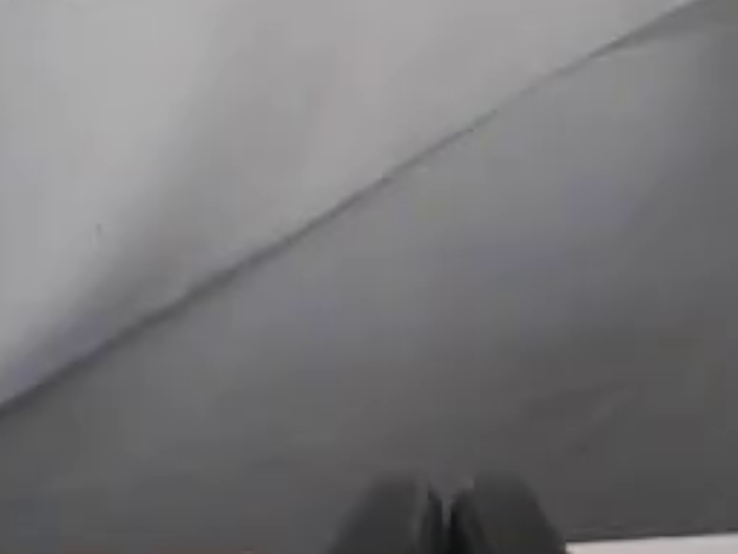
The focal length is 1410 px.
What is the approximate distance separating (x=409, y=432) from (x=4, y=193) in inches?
12.50

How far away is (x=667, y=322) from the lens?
0.91 meters

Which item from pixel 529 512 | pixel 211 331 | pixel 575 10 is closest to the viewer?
pixel 529 512

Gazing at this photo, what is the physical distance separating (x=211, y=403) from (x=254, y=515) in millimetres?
110

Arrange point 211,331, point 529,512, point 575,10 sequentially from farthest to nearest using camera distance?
point 211,331 → point 575,10 → point 529,512

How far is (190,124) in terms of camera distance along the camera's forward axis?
2.861 ft

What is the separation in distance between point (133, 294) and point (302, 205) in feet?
0.46

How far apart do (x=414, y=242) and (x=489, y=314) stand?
0.238 feet

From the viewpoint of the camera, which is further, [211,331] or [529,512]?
[211,331]

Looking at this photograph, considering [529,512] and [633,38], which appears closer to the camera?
[529,512]

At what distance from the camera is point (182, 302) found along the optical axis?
0.95 meters

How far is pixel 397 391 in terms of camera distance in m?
0.98

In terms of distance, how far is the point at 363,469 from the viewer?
1021mm

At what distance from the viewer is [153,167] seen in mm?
892

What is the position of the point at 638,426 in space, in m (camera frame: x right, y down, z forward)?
(0.185, 0.102, 0.962)

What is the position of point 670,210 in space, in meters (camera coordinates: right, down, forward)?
(0.186, -0.041, 0.867)

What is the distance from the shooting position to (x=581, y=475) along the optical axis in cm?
99.3

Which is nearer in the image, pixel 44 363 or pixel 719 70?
pixel 719 70

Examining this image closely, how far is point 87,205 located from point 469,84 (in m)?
0.26

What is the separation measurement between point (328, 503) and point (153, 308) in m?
0.21

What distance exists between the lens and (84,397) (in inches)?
40.13

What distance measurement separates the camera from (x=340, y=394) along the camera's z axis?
0.98m

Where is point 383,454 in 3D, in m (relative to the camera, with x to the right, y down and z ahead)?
(0.010, 0.127, 1.011)
